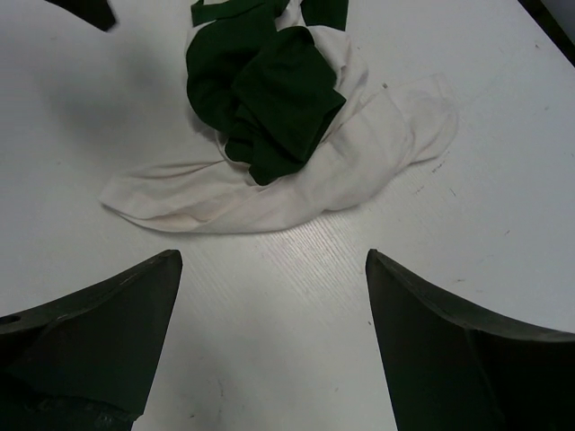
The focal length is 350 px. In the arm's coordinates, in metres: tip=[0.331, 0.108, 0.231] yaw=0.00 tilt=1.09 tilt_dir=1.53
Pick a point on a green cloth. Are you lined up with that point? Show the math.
Green cloth: pixel (328, 15)
Spot straight below the gripper: (262, 278)
Error right in the picture ≈ 0.066 m
Error up in the picture ≈ 0.298 m
Picture right, in the arm's axes = (cos(yaw), sin(yaw)) = (cos(0.00), sin(0.00)) = (1.000, 0.000)
Picture up, in the arm's axes = (-sin(yaw), cos(yaw)) = (0.000, 1.000)
Move = error right × picture right + error up × picture up = 0.066 × (1.000, 0.000) + 0.298 × (0.000, 1.000) = (0.066, 0.298) m
New position = tip + move = (0.331, 0.108) + (0.066, 0.298) = (0.397, 0.406) m
Distance to move = √(0.066² + 0.298²) = 0.305 m
Lined up (within 0.02 m)? 0.305 ≥ 0.02, so no
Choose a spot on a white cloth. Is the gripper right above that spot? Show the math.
White cloth: pixel (406, 125)
Spot straight below the gripper: (262, 278)
Error right in the picture ≈ 0.148 m
Error up in the picture ≈ 0.162 m
Picture right, in the arm's axes = (cos(yaw), sin(yaw)) = (cos(0.00), sin(0.00)) = (1.000, 0.000)
Picture up, in the arm's axes = (-sin(yaw), cos(yaw)) = (0.000, 1.000)
Move = error right × picture right + error up × picture up = 0.148 × (1.000, 0.000) + 0.162 × (0.000, 1.000) = (0.148, 0.162) m
New position = tip + move = (0.331, 0.108) + (0.148, 0.162) = (0.479, 0.270) m
Distance to move = √(0.148² + 0.162²) = 0.219 m
Lined up (within 0.02 m)? 0.219 ≥ 0.02, so no
